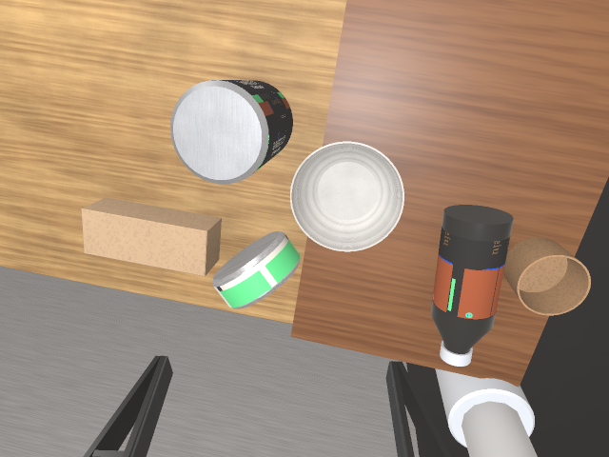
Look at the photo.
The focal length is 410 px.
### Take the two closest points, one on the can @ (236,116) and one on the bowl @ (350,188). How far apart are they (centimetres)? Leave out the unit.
2.2

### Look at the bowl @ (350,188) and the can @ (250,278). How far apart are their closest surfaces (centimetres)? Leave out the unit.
1.6

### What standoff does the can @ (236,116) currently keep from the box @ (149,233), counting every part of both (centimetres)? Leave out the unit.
7.1

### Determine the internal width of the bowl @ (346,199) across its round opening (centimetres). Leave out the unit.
10.1

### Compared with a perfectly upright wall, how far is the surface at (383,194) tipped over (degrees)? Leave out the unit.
53

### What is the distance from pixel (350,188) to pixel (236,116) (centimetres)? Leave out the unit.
15.2

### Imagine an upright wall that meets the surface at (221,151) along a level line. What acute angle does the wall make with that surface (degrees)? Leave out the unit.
90

